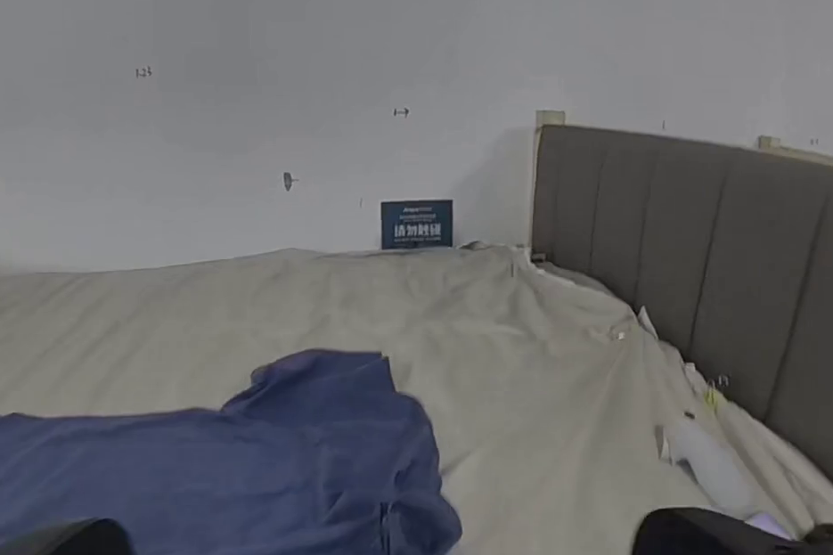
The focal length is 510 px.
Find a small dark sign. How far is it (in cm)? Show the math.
Pixel: (404, 222)
Edge pixels: (381, 225), (453, 223)
Apparent span = √((453 - 381)² + (225 - 223)²) = 72 px
Actual span ≈ 17.7 cm
Depth = focal length × actual span / apparent span = 510 × 17.7 / 72 = 125.4 cm
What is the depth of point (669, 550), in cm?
7.6
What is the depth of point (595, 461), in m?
0.449
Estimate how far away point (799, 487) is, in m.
0.340
